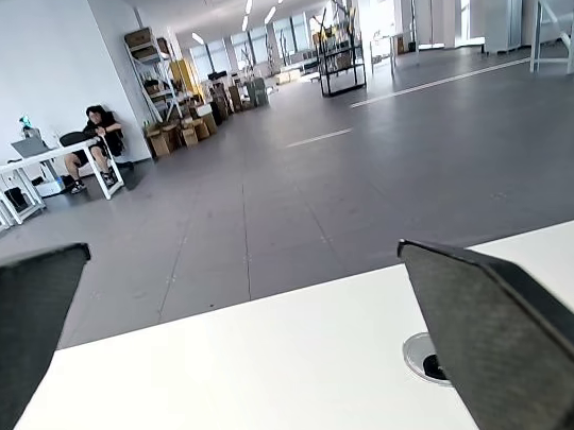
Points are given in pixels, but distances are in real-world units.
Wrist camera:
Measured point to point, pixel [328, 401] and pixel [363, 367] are 4.9 centimetres apart.
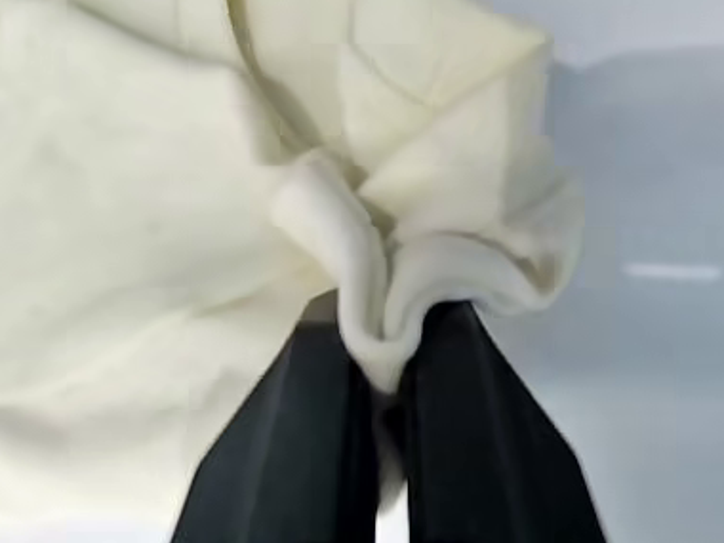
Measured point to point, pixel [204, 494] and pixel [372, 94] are 7.6 centimetres apart.
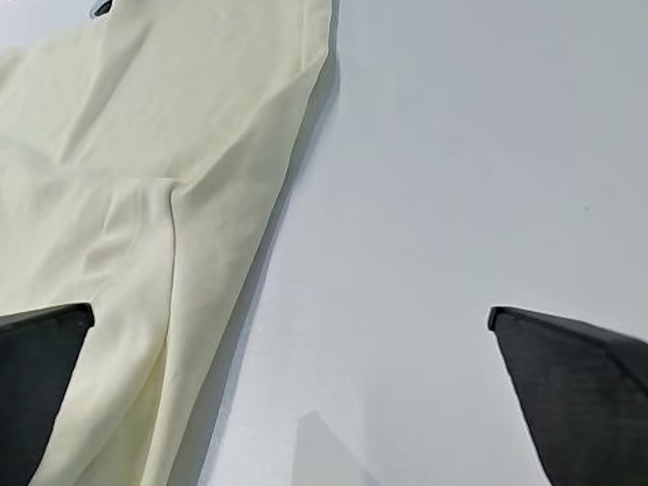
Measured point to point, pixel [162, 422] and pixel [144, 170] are 13.6 centimetres apart.
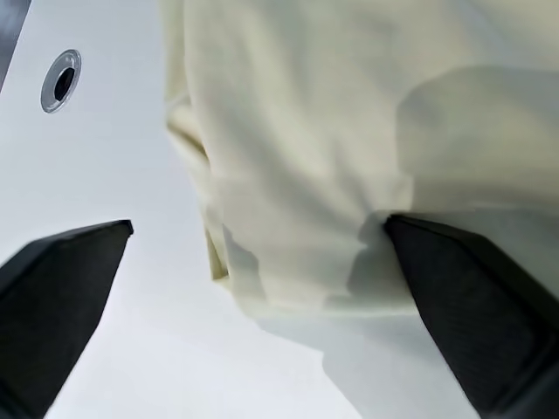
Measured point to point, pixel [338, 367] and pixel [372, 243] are 5.4 centimetres apart.
